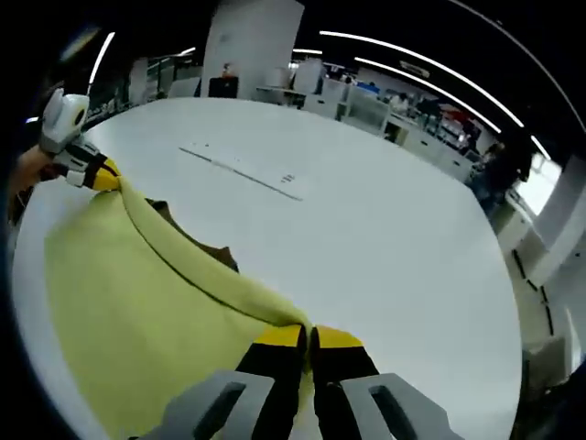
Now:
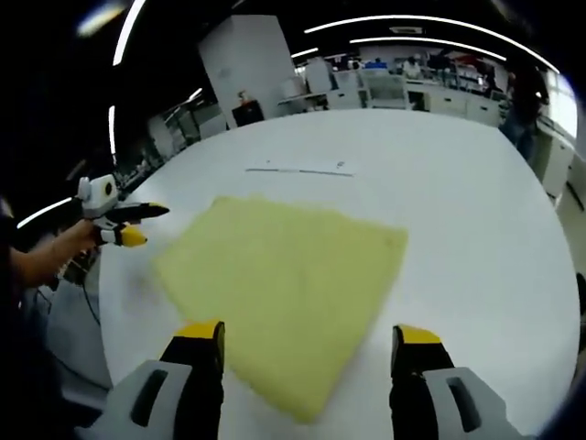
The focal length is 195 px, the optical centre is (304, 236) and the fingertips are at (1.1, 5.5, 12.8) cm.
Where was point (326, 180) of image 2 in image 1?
[258, 194]
